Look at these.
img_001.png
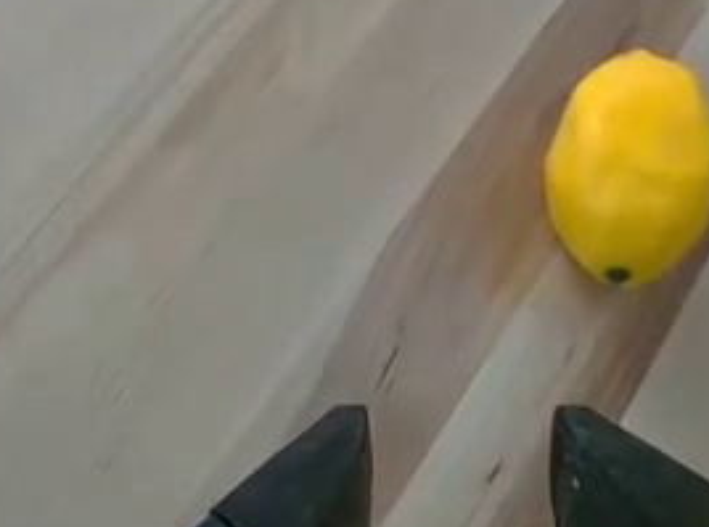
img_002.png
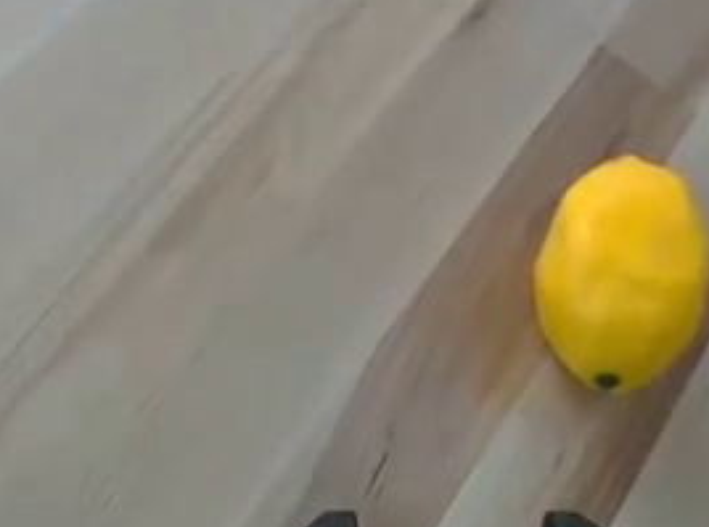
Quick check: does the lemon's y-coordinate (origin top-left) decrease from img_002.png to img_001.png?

yes

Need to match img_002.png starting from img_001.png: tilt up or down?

up

